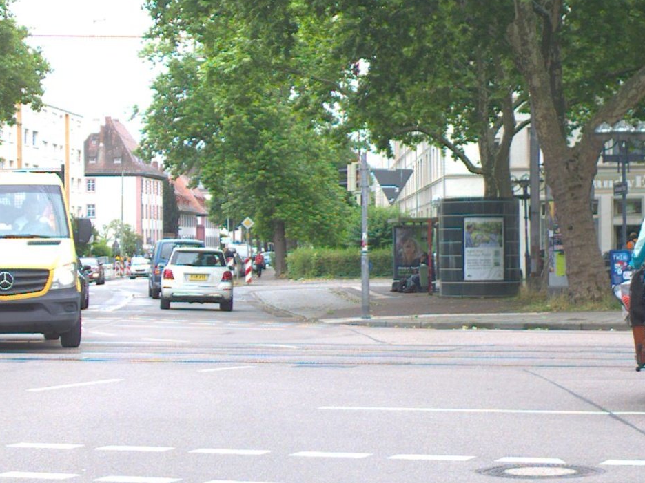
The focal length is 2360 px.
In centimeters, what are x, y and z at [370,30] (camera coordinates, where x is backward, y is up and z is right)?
(-6539, 578, 132)

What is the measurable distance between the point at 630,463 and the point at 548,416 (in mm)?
3566

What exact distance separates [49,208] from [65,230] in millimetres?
1021

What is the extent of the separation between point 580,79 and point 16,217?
30479mm

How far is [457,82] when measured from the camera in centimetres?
7551

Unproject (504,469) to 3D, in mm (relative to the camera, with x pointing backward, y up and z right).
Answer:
(-14870, -1425, 1145)

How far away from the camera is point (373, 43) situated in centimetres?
6519

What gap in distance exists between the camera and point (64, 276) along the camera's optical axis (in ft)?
95.0

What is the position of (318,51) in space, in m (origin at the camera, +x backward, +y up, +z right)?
(-74.64, 5.95, -0.13)

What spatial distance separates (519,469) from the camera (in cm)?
1491

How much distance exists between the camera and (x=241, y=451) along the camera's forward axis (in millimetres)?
16234

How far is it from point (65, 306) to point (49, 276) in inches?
16.5

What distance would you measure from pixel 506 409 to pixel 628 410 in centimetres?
99

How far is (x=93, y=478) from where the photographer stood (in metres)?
14.5

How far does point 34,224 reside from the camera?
31.8 m

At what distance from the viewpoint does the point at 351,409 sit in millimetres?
19549

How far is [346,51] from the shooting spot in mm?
67198
